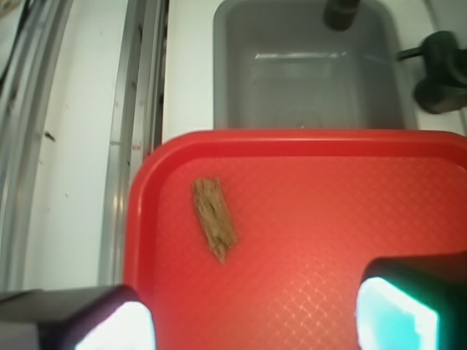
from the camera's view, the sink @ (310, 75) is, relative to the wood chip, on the right.
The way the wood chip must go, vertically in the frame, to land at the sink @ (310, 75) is up.
